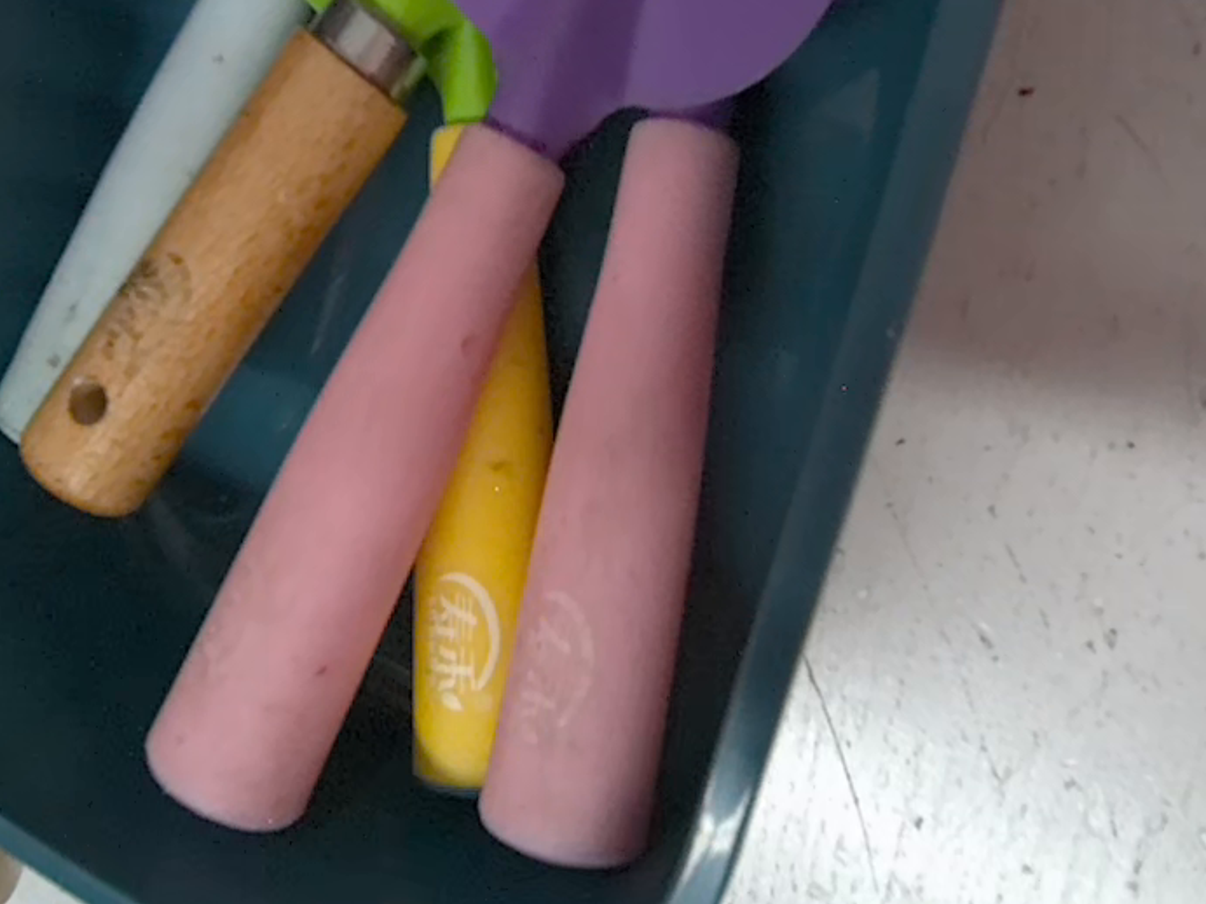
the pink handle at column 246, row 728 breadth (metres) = 0.022
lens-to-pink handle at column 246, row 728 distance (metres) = 0.169
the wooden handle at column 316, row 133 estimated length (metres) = 0.082
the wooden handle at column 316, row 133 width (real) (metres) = 0.021
